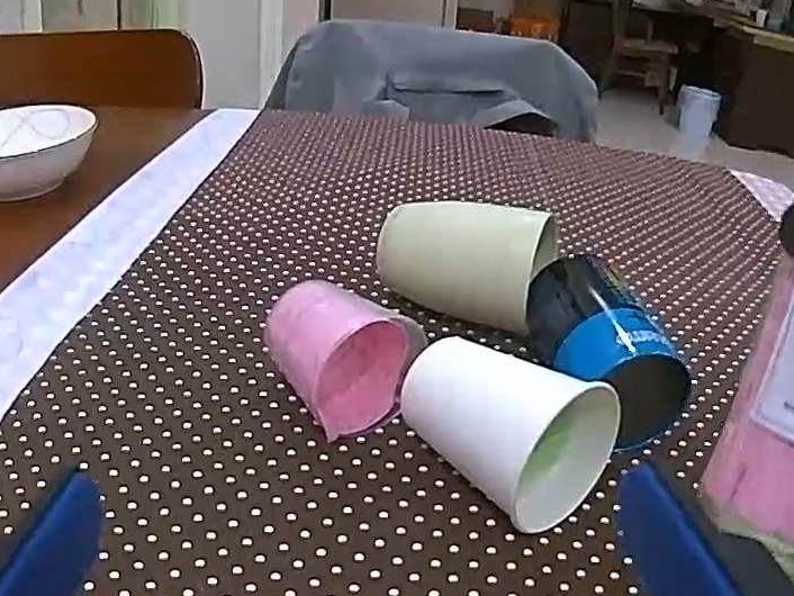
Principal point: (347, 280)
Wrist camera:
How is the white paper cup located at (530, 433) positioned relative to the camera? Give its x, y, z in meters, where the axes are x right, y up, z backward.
(0.069, -0.061, -0.267)
